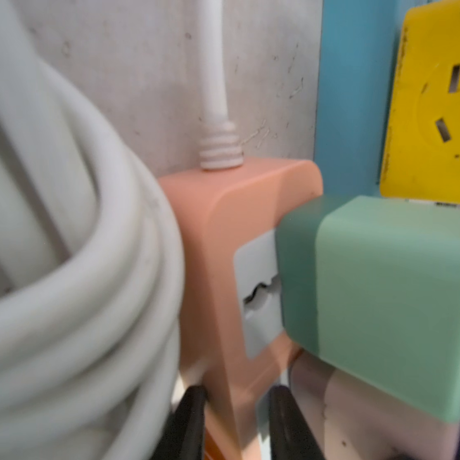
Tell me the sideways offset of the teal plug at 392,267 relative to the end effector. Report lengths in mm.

Right: 31 mm.

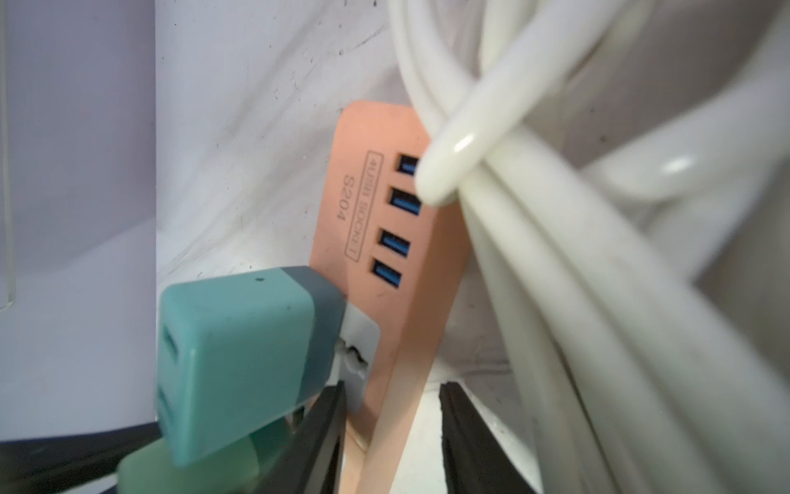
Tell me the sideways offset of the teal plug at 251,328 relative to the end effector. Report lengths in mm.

Left: 36 mm.

